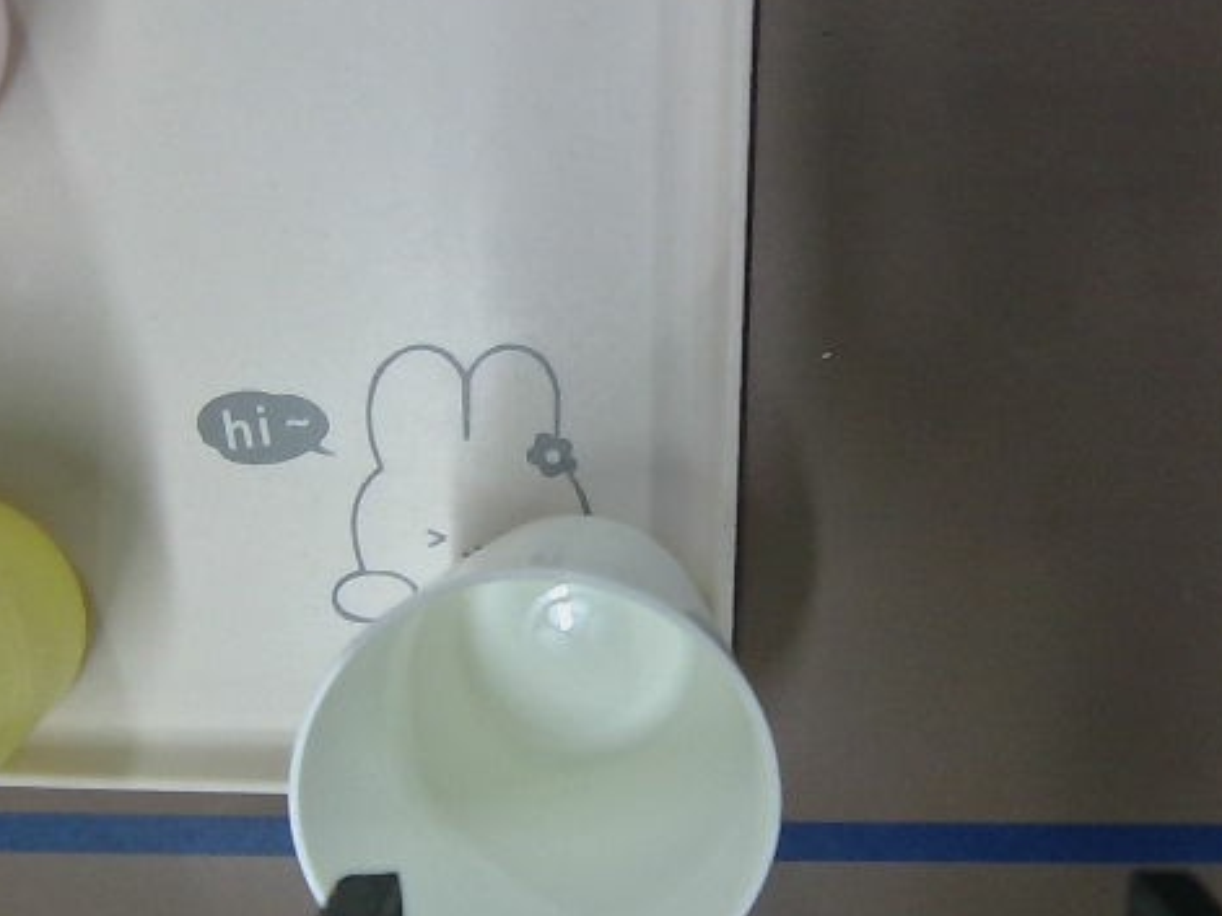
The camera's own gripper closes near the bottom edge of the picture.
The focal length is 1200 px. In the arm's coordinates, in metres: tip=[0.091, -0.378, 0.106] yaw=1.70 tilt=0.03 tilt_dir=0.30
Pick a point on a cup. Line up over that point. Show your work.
Cup: pixel (540, 746)
Going straight down, the gripper lands at: (764, 810)
Gap right in the image ≈ -0.045 m
Gap up in the image ≈ -0.021 m (measured parallel to the ground, though from here the point appears above the landing spot)
Image right, in the arm's axes = (cos(yaw), sin(yaw)) = (cos(1.70), sin(1.70)) = (-0.129, 0.992)
Image up, in the arm's axes = (-sin(yaw), cos(yaw)) = (-0.992, -0.129)
Move = gap right × image right + gap up × image up = -0.045 × (-0.129, 0.992) + (-0.021) × (-0.992, -0.129) = (0.027, -0.042) m
New position = tip + move = (0.091, -0.378) + (0.027, -0.042) = (0.118, -0.420) m
Length of the move = √(0.027² + (-0.042)²) = 0.050 m
Already lined up (within 0.02 m)? 0.050 ≥ 0.02, so no
